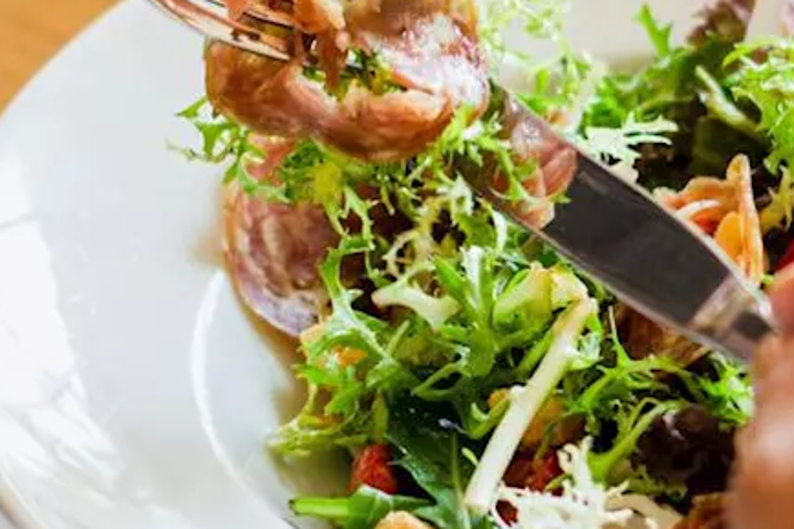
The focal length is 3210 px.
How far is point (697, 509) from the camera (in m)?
0.626
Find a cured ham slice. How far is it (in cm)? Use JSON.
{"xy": [335, 0], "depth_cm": 61.7}
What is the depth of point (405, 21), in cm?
62.8
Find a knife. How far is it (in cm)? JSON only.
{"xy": [628, 240], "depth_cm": 61.4}
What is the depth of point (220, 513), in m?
0.626
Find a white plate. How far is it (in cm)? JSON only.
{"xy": [191, 383], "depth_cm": 66.2}
